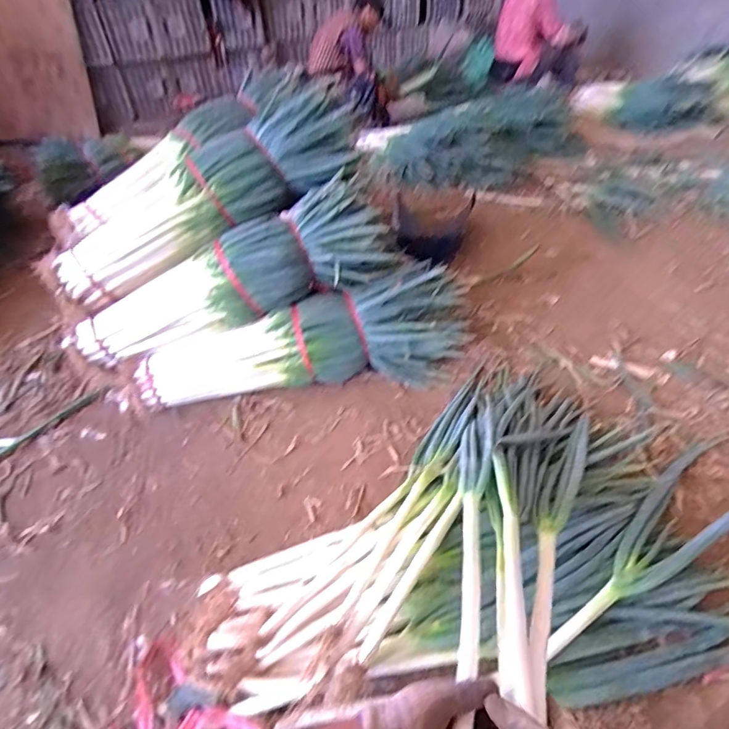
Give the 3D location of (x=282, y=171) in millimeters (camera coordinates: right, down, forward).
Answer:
(-218, -515, 1240)

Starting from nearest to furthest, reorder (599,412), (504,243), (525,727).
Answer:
(525,727) < (599,412) < (504,243)

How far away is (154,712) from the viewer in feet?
2.470

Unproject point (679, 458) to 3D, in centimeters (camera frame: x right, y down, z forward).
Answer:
(68.3, 20.4, 100.7)

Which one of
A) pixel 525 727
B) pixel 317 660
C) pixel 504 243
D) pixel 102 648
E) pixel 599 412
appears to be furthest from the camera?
pixel 504 243

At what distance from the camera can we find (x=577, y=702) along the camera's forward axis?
697mm

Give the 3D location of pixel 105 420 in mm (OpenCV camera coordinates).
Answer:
(-730, 159, 1310)

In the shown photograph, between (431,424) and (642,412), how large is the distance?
1.715ft

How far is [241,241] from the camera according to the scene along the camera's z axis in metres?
1.201

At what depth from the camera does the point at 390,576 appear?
0.804m

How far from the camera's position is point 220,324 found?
4.109 feet

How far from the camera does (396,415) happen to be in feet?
3.925

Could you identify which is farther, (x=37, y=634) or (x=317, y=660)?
(x=37, y=634)

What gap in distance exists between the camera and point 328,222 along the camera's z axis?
1165mm

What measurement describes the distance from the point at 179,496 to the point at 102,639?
30.3 centimetres

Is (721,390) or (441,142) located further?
(441,142)

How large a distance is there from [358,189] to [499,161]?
1619 mm

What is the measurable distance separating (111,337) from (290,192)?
618mm

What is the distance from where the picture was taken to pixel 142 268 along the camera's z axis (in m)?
1.262

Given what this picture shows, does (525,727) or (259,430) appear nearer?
(525,727)

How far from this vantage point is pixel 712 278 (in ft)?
5.244

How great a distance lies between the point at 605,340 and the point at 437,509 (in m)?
0.832

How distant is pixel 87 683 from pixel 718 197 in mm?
2775
